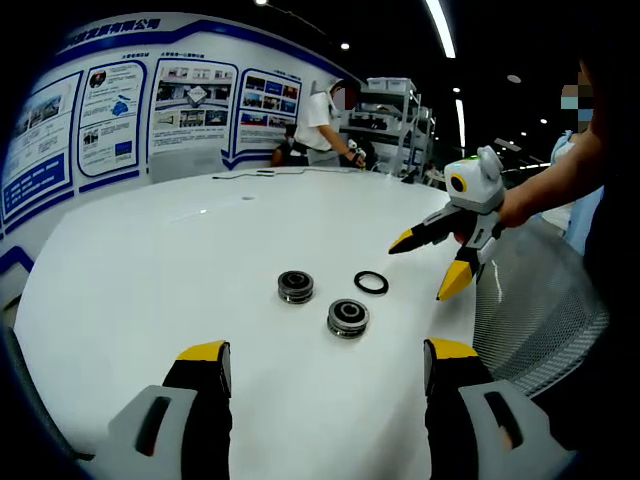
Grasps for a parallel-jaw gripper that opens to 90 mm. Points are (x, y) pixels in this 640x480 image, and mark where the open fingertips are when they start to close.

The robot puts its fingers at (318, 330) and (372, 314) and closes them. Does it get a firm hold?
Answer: Yes

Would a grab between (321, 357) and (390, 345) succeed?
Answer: No

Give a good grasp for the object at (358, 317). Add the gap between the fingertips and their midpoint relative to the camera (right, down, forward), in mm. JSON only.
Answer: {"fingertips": [[317, 314], [376, 328]], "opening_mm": 63, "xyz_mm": [23, 79, 207]}

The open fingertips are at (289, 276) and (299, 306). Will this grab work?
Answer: Yes

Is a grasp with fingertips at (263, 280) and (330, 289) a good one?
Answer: Yes

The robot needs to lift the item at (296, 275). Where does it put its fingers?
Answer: [[269, 288], [321, 292]]

